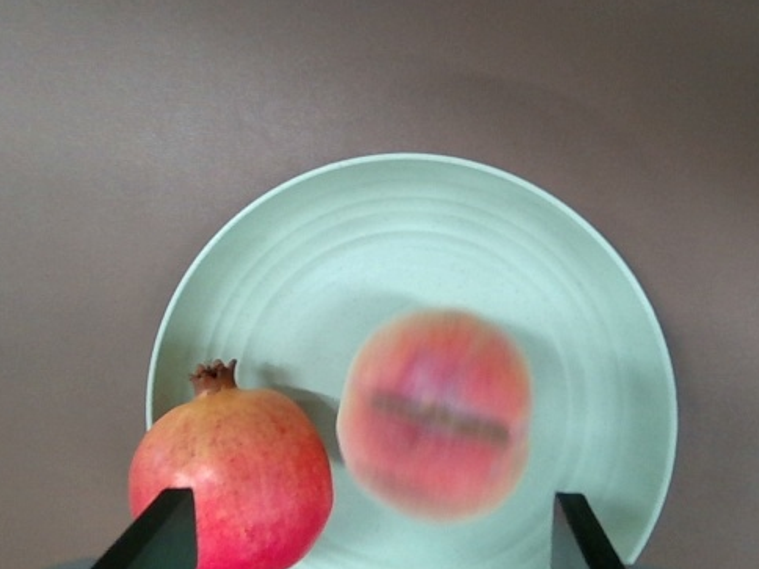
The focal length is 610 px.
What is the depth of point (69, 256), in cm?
29.2
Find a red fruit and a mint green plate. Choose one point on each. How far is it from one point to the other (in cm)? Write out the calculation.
Red fruit: at (250, 455), depth ≈ 22.0 cm
Mint green plate: at (361, 242), depth ≈ 27.8 cm
Difference in the image plane ≈ 8.9 cm
Depth difference = 27.8 - 22.0 = 5.8 cm
Total distance = sqrt(difference in the image plane^2 + depth difference^2) = sqrt(8.9^2 + 5.8^2) = 10.6 cm
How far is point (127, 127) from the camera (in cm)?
28.7
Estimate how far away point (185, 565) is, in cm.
14.4
